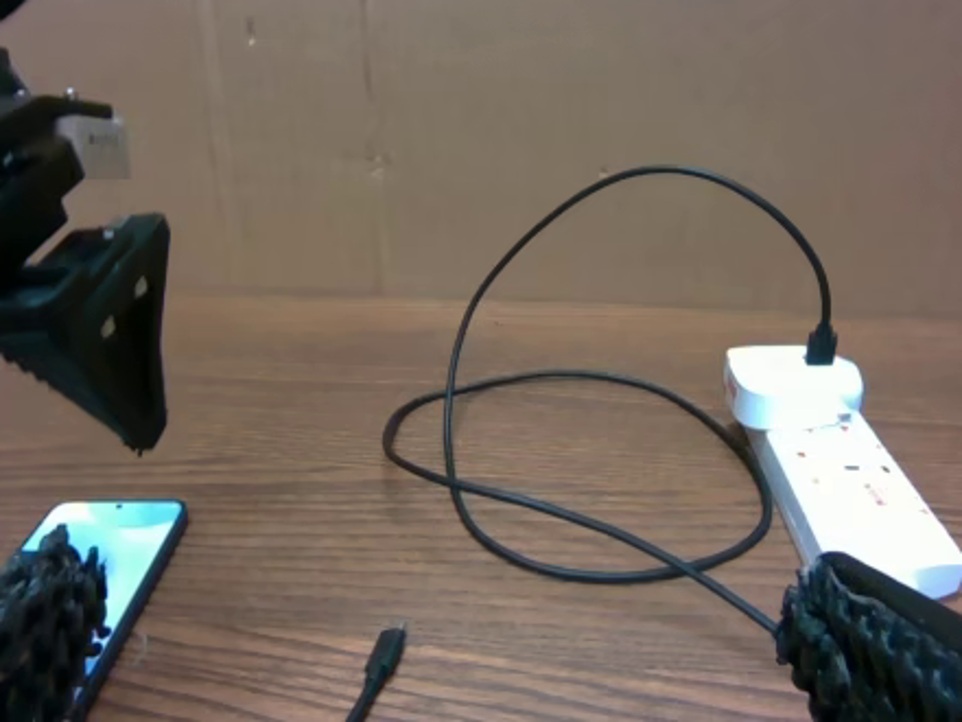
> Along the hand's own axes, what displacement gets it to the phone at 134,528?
Left: 0.169 meters, then down: 0.174 meters, then forward: 0.213 meters.
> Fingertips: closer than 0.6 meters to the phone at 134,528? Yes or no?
Yes.
